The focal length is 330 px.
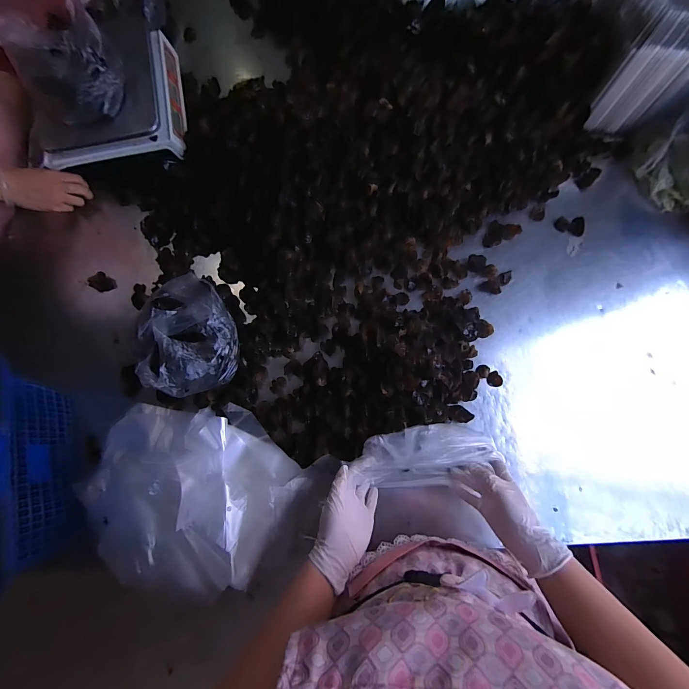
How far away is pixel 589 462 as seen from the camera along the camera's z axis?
0.564 m

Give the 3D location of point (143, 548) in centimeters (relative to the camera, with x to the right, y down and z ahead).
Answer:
(-30.4, 30.8, 49.4)

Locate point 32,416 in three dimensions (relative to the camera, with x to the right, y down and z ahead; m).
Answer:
(-0.477, 0.110, 0.499)

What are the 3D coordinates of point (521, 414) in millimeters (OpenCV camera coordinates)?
(317, 125, 585)

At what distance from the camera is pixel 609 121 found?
71.1 centimetres

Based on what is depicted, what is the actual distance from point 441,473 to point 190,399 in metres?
0.474

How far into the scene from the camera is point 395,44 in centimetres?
76.8

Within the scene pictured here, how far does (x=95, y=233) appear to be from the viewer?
2.313 feet

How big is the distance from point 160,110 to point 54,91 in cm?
16.9

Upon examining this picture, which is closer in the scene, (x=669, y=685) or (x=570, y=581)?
(x=669, y=685)

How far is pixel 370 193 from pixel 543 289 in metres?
0.394

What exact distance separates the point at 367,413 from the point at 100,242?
26.35 inches

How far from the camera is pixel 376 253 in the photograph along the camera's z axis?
2.188 ft

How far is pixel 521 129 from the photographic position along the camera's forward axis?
68.2 centimetres

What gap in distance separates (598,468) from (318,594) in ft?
1.660

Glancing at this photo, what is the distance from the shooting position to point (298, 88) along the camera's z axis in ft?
2.140

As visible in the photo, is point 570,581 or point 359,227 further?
point 359,227

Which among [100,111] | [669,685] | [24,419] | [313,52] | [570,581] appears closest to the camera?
[669,685]

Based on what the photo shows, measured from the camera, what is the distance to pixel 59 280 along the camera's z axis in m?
0.818

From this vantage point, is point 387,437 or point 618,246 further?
point 618,246

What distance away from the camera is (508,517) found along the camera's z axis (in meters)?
0.434

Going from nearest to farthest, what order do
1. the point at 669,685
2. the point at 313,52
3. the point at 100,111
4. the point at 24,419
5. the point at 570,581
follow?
the point at 669,685 < the point at 570,581 < the point at 24,419 < the point at 100,111 < the point at 313,52

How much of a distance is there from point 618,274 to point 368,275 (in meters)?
0.506
